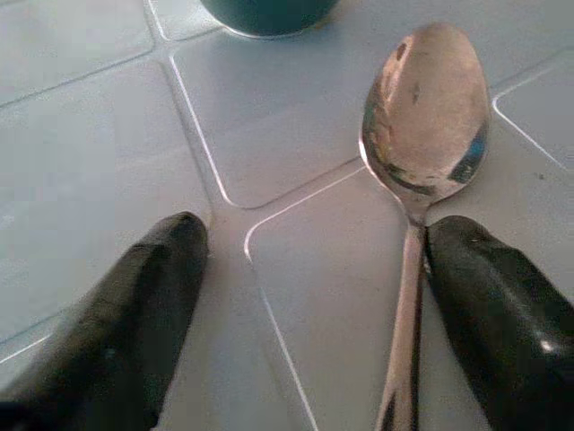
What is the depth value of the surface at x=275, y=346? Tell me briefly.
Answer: It's 0.092 m away.
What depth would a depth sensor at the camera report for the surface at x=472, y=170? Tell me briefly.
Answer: Depth: 0.110 m.
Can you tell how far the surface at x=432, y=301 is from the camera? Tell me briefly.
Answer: The surface at x=432, y=301 sits about 0.092 m away.
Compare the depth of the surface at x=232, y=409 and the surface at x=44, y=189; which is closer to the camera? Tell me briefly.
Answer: That's the surface at x=232, y=409.
